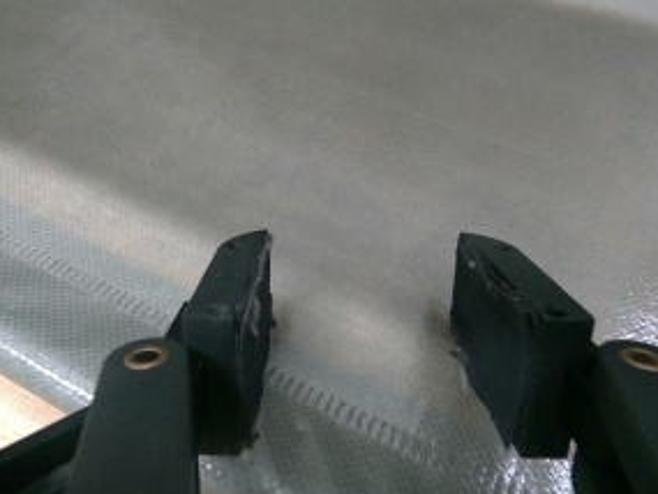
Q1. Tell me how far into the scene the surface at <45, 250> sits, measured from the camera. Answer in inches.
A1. 4.8 inches.

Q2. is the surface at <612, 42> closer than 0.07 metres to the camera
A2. No.

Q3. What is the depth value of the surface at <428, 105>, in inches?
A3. 5.8 inches.

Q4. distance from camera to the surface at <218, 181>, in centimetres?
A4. 12.5 centimetres.

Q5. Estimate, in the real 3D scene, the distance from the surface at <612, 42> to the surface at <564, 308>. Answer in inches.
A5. 5.3 inches.

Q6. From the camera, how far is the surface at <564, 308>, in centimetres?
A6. 6.9 centimetres.

